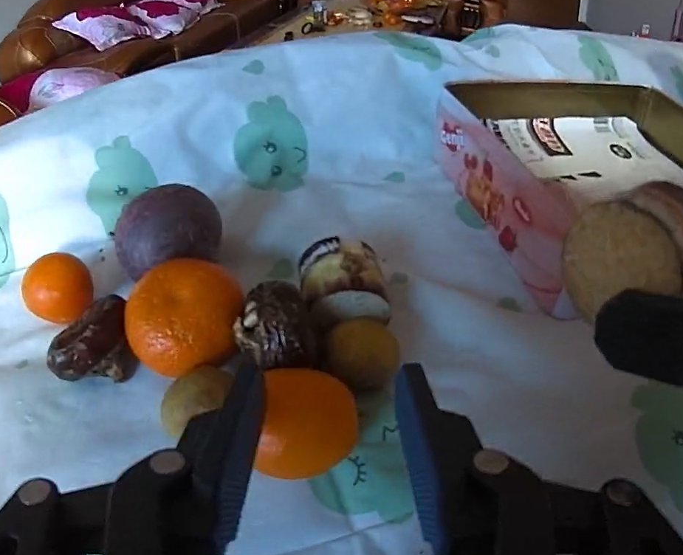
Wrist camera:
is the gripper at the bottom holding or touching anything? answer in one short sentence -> its jaws are open around an orange fruit, but i can't tell if they're touching it.
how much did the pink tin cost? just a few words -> can't tell from the photo
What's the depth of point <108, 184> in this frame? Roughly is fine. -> 0.24 metres
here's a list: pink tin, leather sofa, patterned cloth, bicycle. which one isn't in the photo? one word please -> bicycle
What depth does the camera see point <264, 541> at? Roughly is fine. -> 0.12 metres
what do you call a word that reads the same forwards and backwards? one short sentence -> it's called a palindrome, like 'level'.
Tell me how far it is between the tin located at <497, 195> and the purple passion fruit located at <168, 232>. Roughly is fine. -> 0.15 metres
